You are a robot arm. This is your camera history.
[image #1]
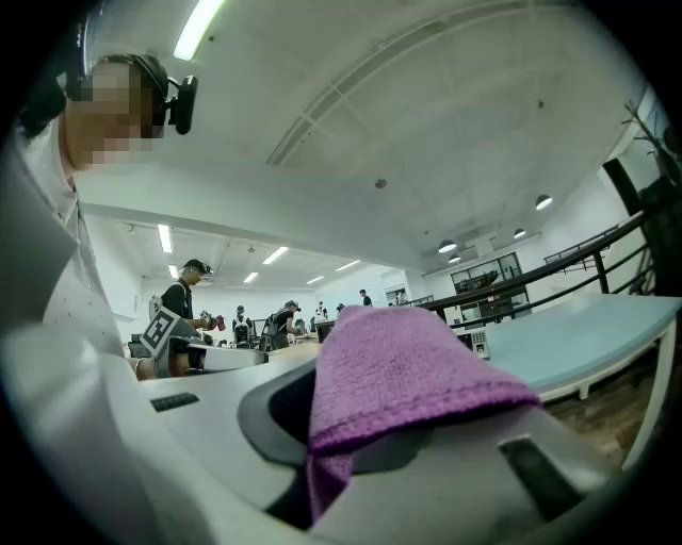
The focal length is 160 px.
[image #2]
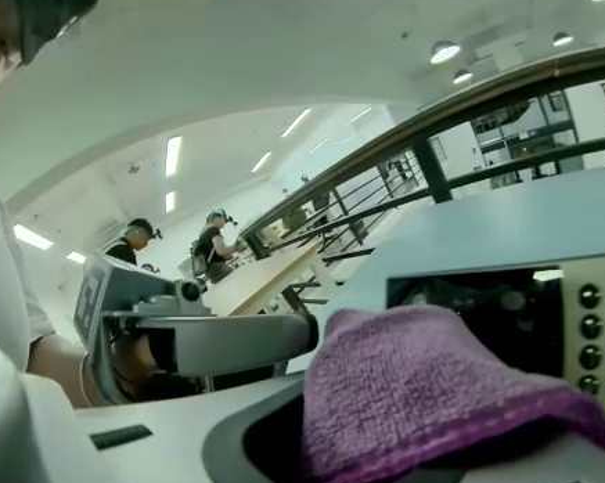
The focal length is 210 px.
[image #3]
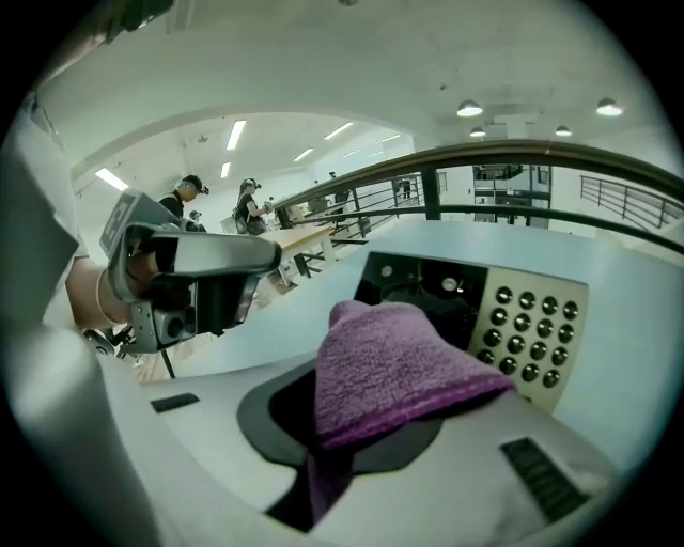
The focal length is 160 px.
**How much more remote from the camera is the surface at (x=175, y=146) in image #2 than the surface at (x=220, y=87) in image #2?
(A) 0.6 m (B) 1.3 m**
B

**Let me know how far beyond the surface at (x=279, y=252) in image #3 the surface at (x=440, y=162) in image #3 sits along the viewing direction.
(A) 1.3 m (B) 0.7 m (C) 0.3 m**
C

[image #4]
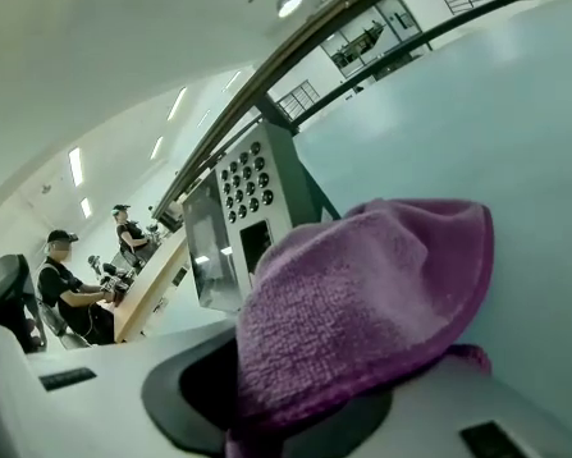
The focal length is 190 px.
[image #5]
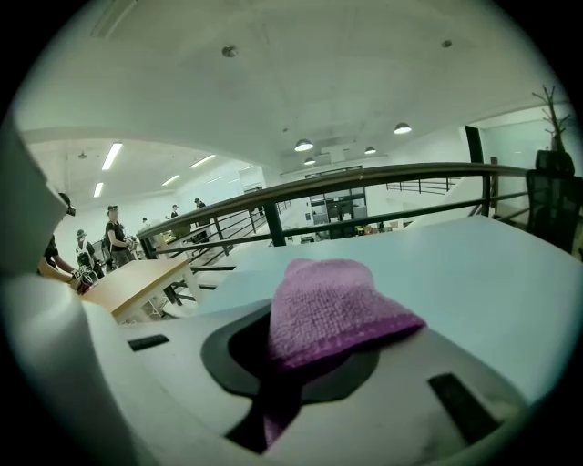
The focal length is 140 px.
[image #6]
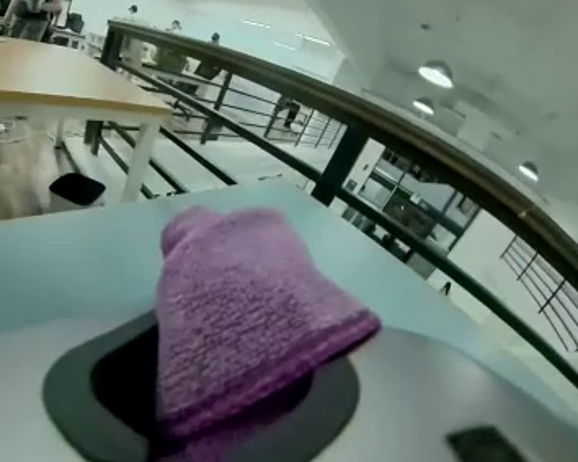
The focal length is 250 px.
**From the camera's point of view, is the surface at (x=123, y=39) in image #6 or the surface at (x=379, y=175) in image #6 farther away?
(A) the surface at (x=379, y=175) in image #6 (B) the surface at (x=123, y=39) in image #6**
A

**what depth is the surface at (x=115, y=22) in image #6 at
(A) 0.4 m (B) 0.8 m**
B

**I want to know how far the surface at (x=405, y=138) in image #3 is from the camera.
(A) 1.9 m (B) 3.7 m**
B

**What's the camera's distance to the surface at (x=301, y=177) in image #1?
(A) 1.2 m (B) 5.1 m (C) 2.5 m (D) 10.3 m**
C

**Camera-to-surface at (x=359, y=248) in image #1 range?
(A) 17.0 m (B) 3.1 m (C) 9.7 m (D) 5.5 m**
B

